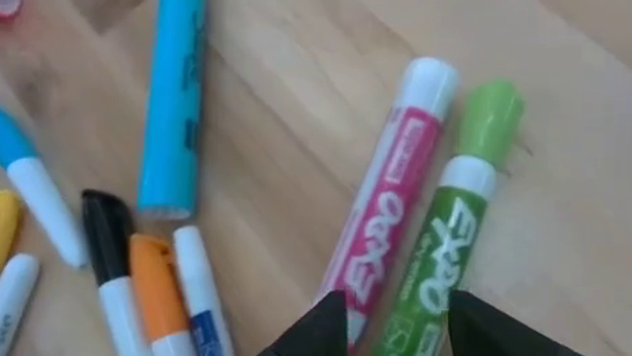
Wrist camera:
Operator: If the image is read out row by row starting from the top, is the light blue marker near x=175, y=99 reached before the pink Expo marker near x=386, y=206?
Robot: yes
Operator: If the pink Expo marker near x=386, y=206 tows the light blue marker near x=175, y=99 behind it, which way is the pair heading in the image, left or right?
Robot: right
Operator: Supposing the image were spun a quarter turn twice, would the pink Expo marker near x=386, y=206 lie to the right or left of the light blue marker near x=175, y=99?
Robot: left
